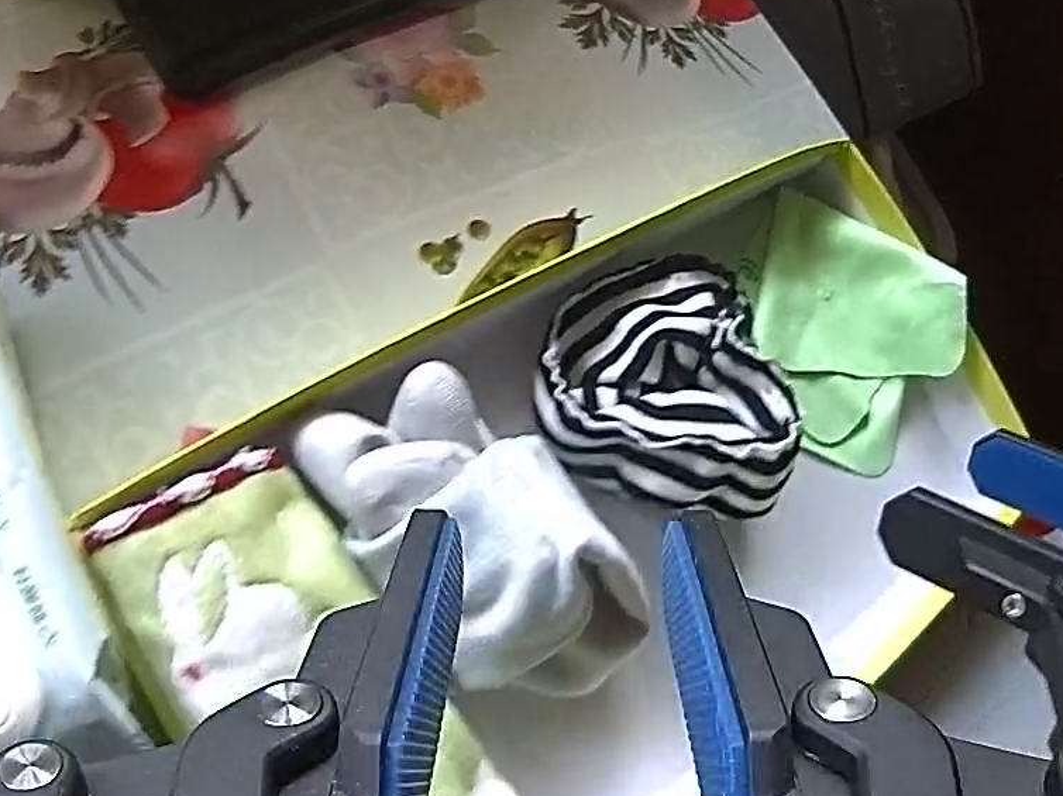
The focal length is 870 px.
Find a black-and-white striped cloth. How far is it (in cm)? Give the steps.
Location: (660, 388)
Endpoints: (599, 280), (720, 515)
Apparent size = √((720 − 599)² + (515 − 280)²) = 264 px
True size ≈ 7.9 cm
Distance = focal length × true size ÷ apparent size = 870 × 7.9 ÷ 264 = 26.0 cm
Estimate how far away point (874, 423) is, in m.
0.299
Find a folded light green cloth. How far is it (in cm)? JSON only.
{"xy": [857, 345], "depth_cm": 30.6}
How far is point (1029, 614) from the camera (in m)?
0.146
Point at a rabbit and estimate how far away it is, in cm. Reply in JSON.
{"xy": [223, 599], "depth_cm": 17.1}
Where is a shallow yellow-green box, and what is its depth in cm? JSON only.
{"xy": [900, 627], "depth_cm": 25.1}
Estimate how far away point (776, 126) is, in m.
0.340
